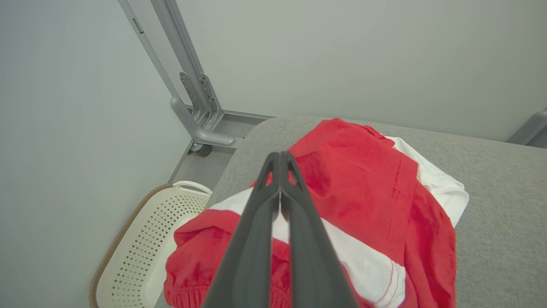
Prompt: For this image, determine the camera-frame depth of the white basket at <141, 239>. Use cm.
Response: around 53.0 centimetres

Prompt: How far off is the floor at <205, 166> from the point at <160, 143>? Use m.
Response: around 0.203 metres

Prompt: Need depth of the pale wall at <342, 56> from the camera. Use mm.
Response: around 539 millimetres

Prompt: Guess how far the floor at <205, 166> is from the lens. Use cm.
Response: around 77.8 centimetres

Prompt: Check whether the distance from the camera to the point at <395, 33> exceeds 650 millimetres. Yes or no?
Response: no

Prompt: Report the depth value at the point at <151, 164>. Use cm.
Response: around 58.4 centimetres

